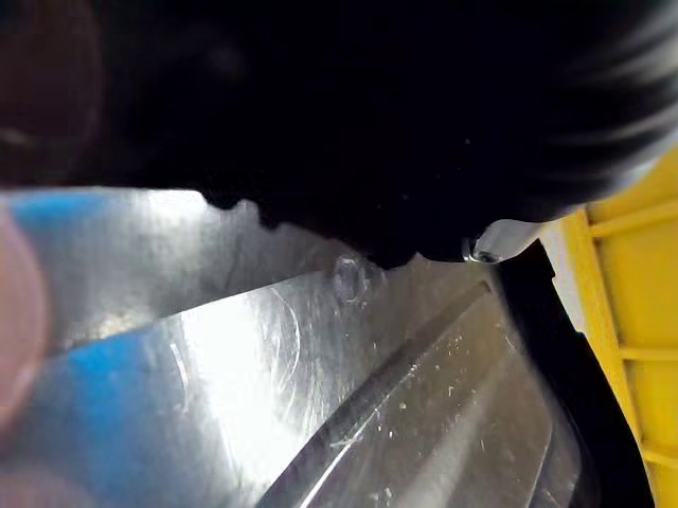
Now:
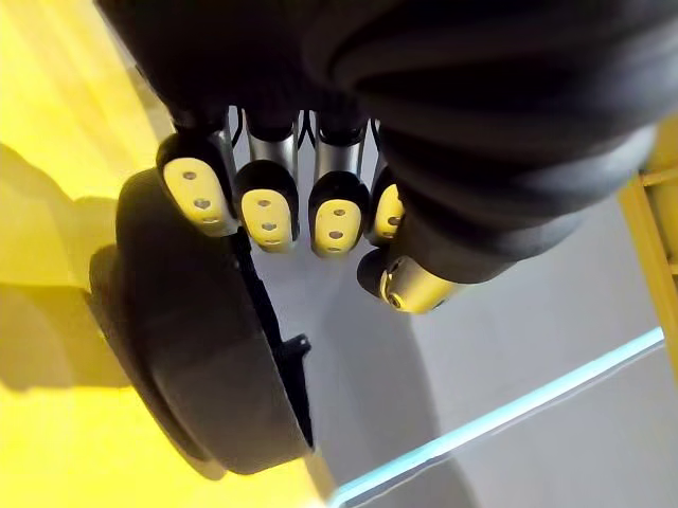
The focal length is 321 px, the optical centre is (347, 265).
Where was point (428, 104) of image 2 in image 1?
on the gripper
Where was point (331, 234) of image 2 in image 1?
moved
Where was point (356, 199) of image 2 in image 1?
moved
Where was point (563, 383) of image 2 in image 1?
out of view
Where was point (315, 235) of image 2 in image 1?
moved
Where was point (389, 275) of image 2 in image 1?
on the gripper
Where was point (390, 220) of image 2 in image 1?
moved
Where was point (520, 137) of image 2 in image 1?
on the gripper
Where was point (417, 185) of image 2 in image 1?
on the gripper
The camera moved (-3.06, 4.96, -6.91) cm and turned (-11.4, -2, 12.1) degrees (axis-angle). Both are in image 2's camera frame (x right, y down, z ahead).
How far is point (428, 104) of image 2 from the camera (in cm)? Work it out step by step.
Same point in image 1: it moves with the camera, so can't triangulate
Depth: about 5.2 cm
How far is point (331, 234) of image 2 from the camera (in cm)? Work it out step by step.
Same point in image 1: it moved, so can't triangulate
Depth: about 11.9 cm
